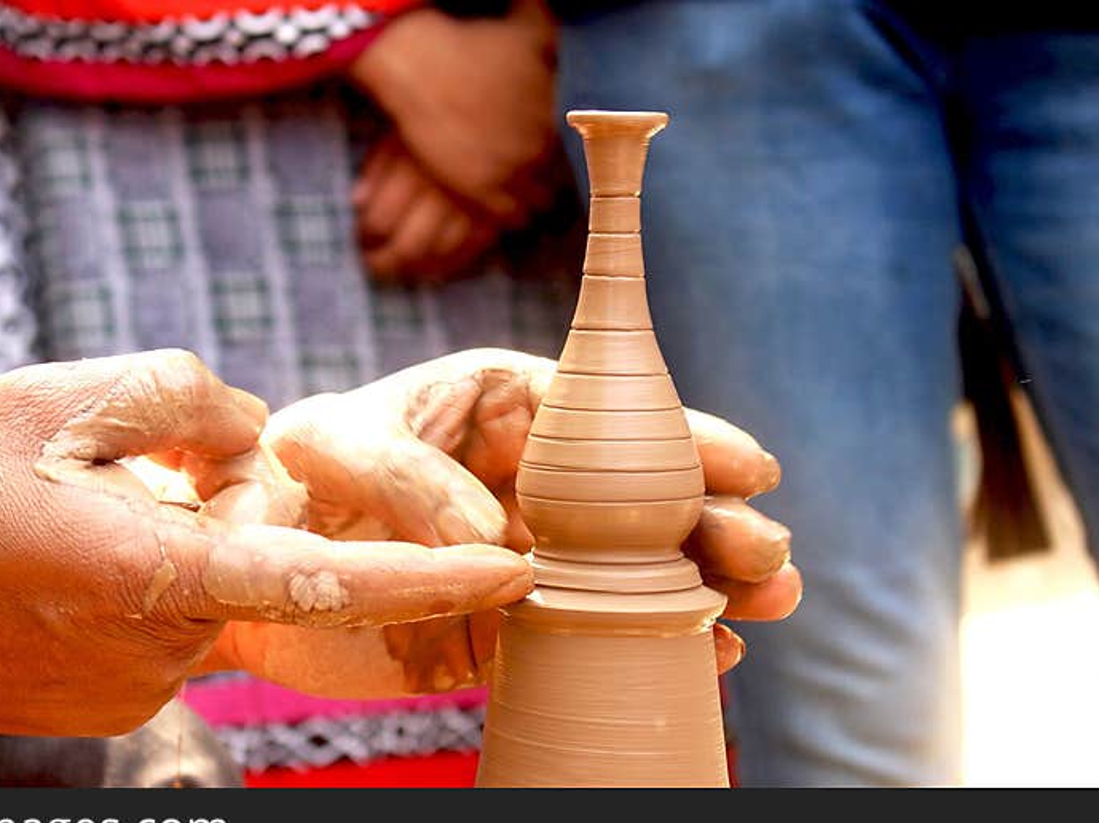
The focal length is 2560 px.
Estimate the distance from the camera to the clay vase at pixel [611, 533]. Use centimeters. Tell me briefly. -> About 62.7 centimetres from the camera.
